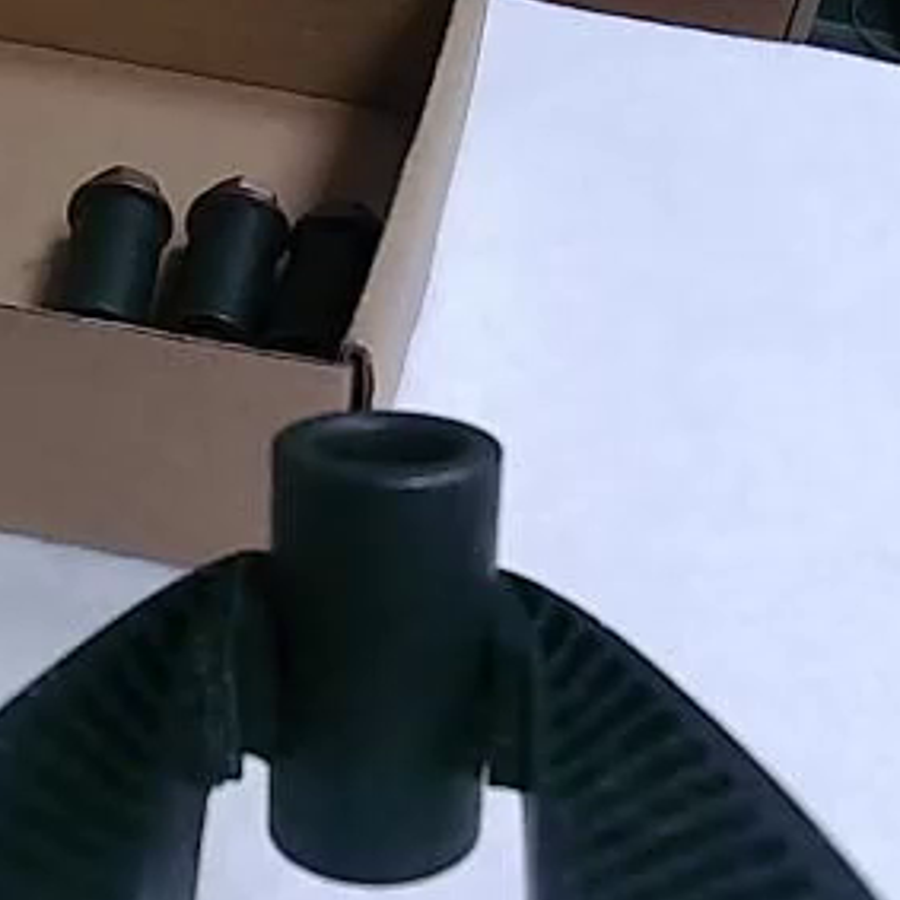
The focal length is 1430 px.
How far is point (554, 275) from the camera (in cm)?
32.6
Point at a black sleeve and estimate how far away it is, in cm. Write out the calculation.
Pixel: (383, 554)
Edge pixels: (365, 883), (401, 414)
Apparent span = sqrt((401 - 365)^2 + (883 - 414)^2) = 470 px
Real span: about 4.3 cm
Distance from the camera = focal length * real span / apparent span = 1430 * 4.3 / 470 = 13.1 cm
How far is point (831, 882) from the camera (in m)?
0.094
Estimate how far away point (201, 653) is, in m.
0.119
